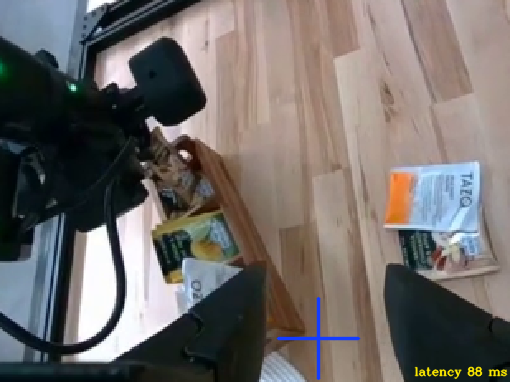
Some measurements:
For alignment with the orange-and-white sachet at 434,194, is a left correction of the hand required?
no

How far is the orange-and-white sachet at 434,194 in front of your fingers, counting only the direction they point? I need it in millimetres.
Still 259 millimeters.

